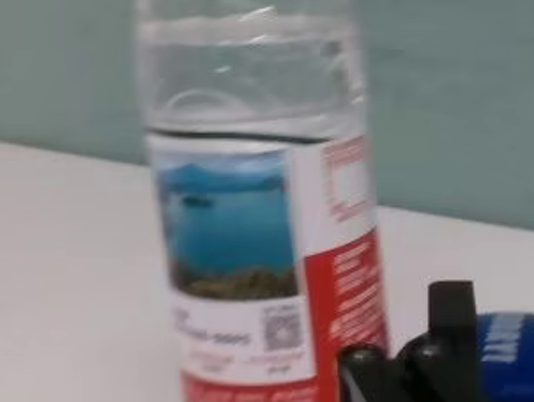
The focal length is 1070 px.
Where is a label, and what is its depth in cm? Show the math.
Position in the image: (266, 218)
Edges: (171, 295), (380, 266)
Size in pixels = √((380 − 171)² + (295 − 266)²) = 211 px
Physical size ≈ 5.9 cm
Distance from the camera = focal length × physical size / size in pixels = 1070 × 5.9 / 211 = 29.9 cm
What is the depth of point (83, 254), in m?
0.606
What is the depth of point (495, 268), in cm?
54.4
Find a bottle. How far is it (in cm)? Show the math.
Position in the image: (250, 54)
Edges: (150, 159), (365, 128)
Size in pixels = √((365 − 150)² + (159 − 128)²) = 217 px
Physical size ≈ 5.9 cm
Distance from the camera = focal length × physical size / size in pixels = 1070 × 5.9 / 217 = 29.1 cm
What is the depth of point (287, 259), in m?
0.287
